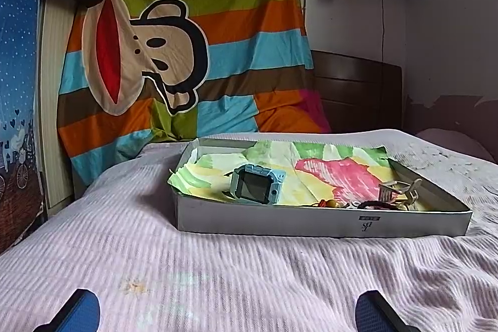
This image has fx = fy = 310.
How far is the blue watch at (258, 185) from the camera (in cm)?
33.5
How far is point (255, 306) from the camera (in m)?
0.191
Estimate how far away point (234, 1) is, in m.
1.435
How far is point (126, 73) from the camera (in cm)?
128.3
